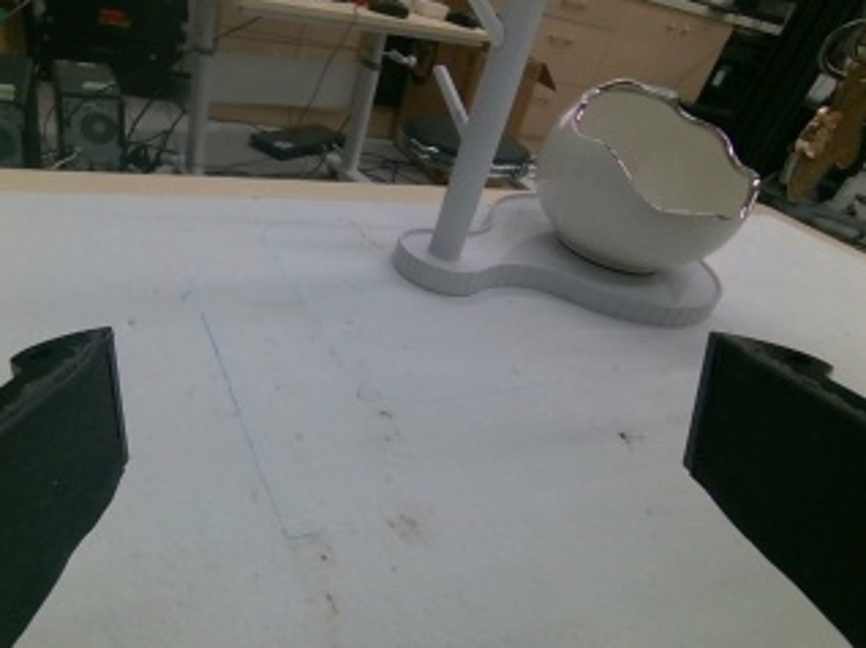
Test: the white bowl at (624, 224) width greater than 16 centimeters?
no

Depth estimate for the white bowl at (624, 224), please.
358 millimeters

